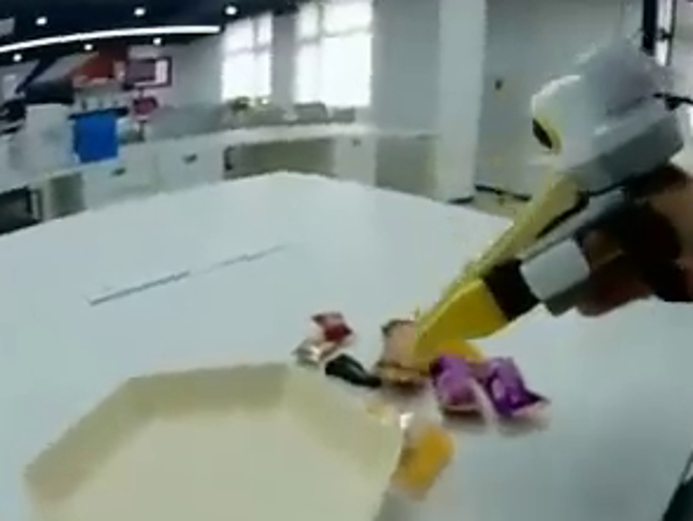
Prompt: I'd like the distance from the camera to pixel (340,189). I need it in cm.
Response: 117 centimetres

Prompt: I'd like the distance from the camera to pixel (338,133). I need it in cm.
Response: 334 centimetres

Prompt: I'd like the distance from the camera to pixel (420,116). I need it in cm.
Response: 458 centimetres

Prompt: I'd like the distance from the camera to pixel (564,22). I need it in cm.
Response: 433 centimetres

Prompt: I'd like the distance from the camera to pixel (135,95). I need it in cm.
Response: 503 centimetres

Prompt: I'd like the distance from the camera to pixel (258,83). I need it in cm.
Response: 640 centimetres

